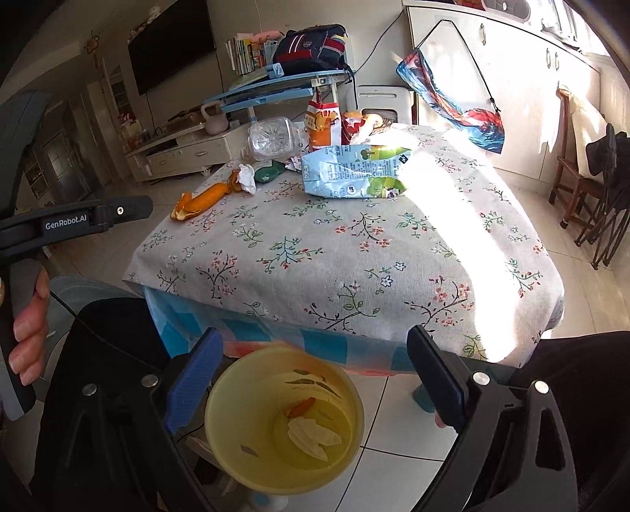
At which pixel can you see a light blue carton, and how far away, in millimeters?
[354,171], 253 millimeters

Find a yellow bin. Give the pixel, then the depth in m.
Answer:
[284, 422], 0.453 m

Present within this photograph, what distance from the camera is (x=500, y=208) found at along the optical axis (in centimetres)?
21.1

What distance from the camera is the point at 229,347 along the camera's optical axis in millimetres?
374

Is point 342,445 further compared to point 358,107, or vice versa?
point 358,107

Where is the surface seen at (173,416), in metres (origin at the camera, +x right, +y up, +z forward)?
(-0.046, -0.049, 0.056)

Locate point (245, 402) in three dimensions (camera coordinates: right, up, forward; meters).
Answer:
(-0.121, -0.237, 0.357)

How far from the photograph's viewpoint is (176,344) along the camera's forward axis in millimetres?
315

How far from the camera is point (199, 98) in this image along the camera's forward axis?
1.553 m

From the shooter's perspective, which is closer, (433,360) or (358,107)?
(433,360)

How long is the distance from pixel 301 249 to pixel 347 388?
20.3 cm

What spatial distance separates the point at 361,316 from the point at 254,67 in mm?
1677

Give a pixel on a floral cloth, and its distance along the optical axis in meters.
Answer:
(335, 256), 0.201 meters

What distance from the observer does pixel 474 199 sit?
233 mm

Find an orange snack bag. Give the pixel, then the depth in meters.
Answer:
[325,124], 0.273 meters

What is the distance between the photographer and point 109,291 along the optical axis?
0.455m

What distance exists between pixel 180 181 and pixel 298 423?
6.642ft

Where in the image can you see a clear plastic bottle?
(276, 138)

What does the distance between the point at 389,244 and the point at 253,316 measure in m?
0.142

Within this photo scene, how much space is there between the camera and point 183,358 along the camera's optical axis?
8.0 cm

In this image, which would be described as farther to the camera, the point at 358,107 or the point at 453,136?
the point at 358,107

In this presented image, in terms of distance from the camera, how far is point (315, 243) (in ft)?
0.713
